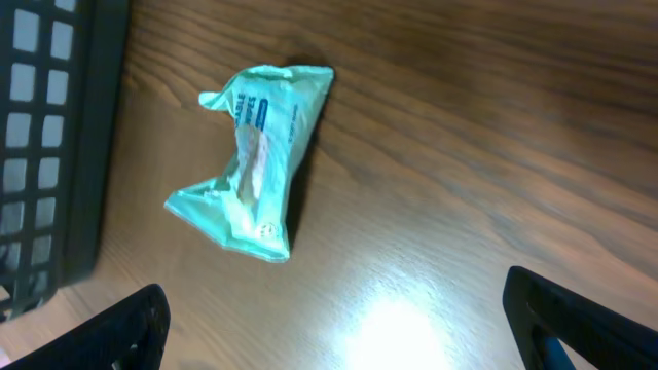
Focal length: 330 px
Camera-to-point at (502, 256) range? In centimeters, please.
Roughly 16.5 cm
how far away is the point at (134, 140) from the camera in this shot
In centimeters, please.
Roughly 30.4 cm
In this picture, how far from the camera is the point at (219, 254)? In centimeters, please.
Roughly 26.1 cm
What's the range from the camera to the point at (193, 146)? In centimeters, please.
Roughly 26.7 cm
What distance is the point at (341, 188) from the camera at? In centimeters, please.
Roughly 20.6 cm
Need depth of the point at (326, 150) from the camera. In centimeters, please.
Roughly 20.9 cm
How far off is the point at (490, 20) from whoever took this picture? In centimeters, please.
Roughly 16.1 cm
